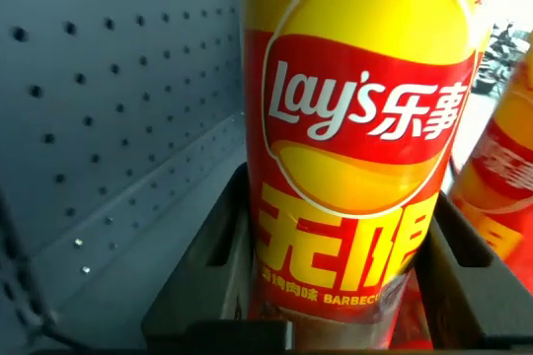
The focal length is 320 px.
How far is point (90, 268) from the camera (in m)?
0.231
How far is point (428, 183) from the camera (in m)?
0.077
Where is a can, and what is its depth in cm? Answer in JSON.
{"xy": [360, 64], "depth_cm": 5.9}
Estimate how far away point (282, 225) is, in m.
0.080
